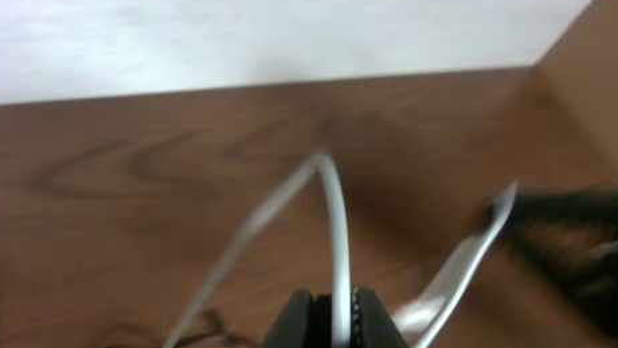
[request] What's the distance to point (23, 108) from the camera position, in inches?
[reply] 19.3
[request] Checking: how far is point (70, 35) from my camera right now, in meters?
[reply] 0.449
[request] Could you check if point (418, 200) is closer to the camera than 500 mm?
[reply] nope
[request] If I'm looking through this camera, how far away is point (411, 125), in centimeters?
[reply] 71.4
